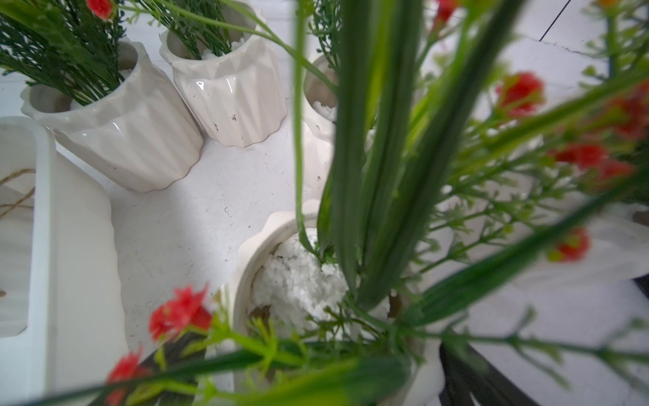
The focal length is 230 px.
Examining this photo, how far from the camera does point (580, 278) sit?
154mm

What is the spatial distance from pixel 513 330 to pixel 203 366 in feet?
0.580

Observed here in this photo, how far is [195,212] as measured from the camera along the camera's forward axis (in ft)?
0.645

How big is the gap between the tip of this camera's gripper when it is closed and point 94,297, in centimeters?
13.2

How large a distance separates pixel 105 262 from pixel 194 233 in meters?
0.057

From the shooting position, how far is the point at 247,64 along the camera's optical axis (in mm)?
170

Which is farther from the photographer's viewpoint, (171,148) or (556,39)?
(556,39)

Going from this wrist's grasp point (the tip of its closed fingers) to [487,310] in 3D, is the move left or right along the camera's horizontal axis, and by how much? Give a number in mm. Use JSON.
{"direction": "right", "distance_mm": 113}

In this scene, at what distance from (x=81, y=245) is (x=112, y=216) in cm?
7.6

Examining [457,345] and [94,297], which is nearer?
[457,345]

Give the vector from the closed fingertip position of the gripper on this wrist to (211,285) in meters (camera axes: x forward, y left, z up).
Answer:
(0.073, 0.078, -0.006)

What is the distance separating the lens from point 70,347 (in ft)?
0.331

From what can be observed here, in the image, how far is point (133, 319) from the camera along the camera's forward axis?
16.2 centimetres

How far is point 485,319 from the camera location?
0.147m

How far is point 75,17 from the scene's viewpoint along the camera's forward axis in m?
0.127

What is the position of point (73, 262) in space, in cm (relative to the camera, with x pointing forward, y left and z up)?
(12.3, 13.2, -3.1)

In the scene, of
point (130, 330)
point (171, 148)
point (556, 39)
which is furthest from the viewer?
point (556, 39)

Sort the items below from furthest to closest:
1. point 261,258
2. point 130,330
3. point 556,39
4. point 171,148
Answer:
point 556,39, point 171,148, point 130,330, point 261,258

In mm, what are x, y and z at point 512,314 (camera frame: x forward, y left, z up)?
(147, -128, -68)

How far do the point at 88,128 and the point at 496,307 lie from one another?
293 mm

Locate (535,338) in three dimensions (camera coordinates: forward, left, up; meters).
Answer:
(0.138, -0.135, -0.077)

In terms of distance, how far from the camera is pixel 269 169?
21.2cm

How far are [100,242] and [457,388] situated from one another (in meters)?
0.220

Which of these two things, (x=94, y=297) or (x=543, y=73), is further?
(x=543, y=73)

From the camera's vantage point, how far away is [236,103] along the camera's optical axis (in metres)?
0.184

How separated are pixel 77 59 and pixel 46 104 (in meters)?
0.049

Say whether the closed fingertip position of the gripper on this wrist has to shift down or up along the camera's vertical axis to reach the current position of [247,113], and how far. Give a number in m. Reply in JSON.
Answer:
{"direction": "up", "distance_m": 0.122}
